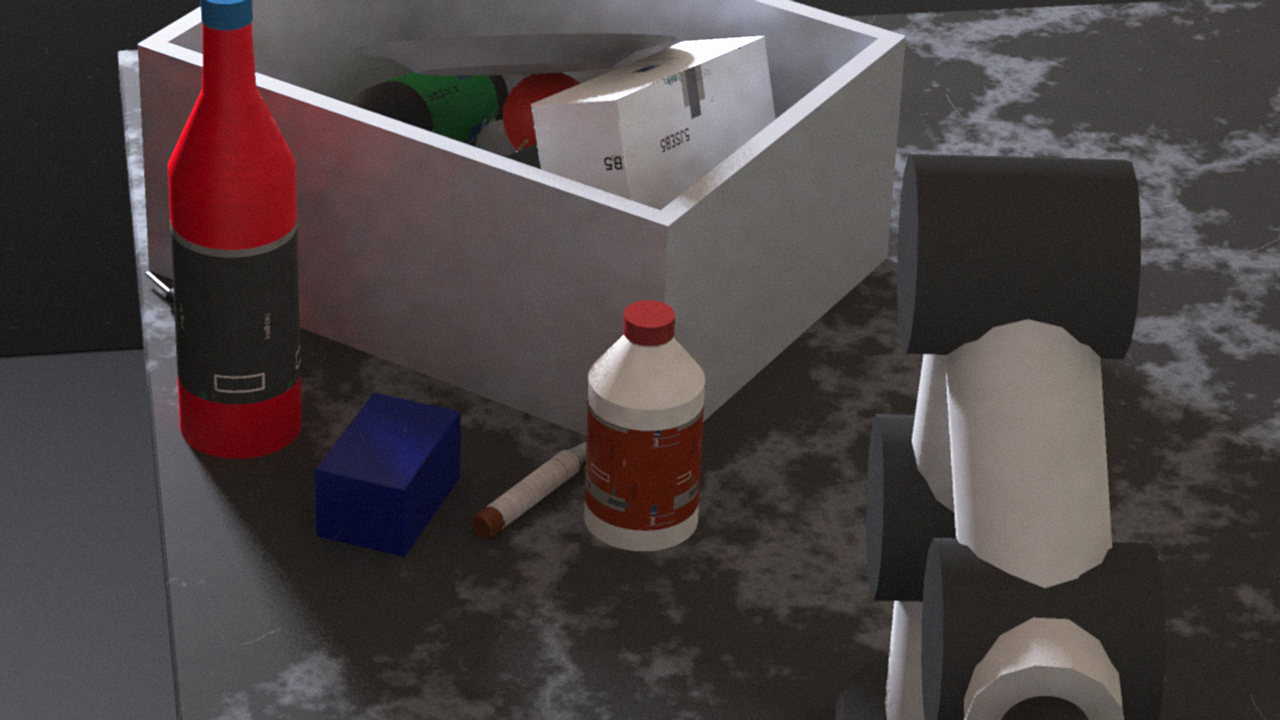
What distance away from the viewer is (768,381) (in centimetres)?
222.6

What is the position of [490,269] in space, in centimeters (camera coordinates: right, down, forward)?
(-9.3, -5.6, 214.6)

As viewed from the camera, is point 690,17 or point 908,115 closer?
point 690,17

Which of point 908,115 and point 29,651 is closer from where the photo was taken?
point 908,115

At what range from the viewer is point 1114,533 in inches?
82.53

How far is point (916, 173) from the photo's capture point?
164.5cm

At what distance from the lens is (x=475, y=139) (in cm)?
244.6

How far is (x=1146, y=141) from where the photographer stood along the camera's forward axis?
251.2 centimetres

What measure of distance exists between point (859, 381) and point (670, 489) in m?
0.231

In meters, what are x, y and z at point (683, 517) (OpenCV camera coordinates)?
(0.026, 0.094, 2.064)

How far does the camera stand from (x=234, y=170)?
2029 millimetres

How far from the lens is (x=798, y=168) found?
218.8 centimetres

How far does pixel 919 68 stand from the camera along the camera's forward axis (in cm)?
259.6

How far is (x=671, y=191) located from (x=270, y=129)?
27.4 cm

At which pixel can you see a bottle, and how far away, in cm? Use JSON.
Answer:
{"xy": [234, 255], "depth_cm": 205.3}

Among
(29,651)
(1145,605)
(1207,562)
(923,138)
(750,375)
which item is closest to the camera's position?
(1145,605)

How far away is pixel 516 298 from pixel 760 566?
237 mm

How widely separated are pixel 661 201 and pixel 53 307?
170.1cm
